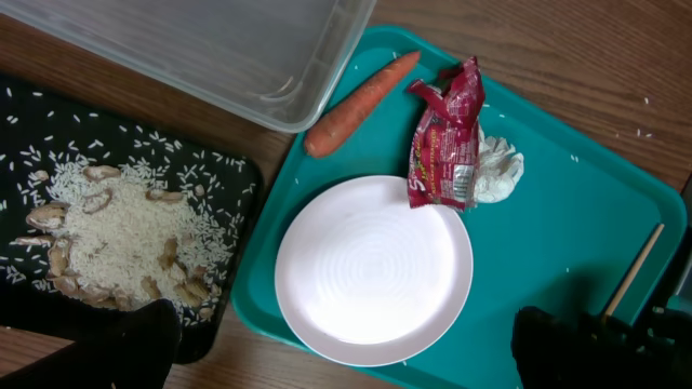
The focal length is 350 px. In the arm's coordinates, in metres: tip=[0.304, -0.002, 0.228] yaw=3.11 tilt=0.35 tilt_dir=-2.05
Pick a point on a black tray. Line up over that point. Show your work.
Black tray: at (37, 311)
Spot straight below the gripper: (306, 195)
Offset right in the picture ≈ -0.229 m
Offset up in the picture ≈ -0.096 m
Picture right, in the arm's axes = (cos(yaw), sin(yaw)) = (cos(3.11), sin(3.11)) = (-1.000, 0.032)
Picture up, in the arm's axes = (-sin(yaw), cos(yaw)) = (-0.032, -1.000)
Move = offset right × picture right + offset up × picture up = -0.229 × (-1.000, 0.032) + (-0.096) × (-0.032, -1.000) = (0.232, 0.089) m
Target = tip + move = (0.304, -0.002) + (0.232, 0.089) = (0.536, 0.087) m
Length of the move = √(0.232² + 0.089²) = 0.248 m
Lined up already (within 0.02 m)? 0.248 ≥ 0.02, so no
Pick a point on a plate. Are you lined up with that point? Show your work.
Plate: at (375, 259)
Spot straight below the gripper: (306, 195)
Offset right in the picture ≈ 0.065 m
Offset up in the picture ≈ -0.061 m
Picture right, in the arm's axes = (cos(yaw), sin(yaw)) = (cos(3.11), sin(3.11)) = (-1.000, 0.032)
Picture up, in the arm's axes = (-sin(yaw), cos(yaw)) = (-0.032, -1.000)
Move = offset right × picture right + offset up × picture up = 0.065 × (-1.000, 0.032) + (-0.061) × (-0.032, -1.000) = (-0.063, 0.063) m
Target = tip + move = (0.304, -0.002) + (-0.063, 0.063) = (0.241, 0.061) m
Length of the move = √((-0.063)² + 0.063²) = 0.089 m
Lined up (within 0.02 m)? 0.089 ≥ 0.02, so no
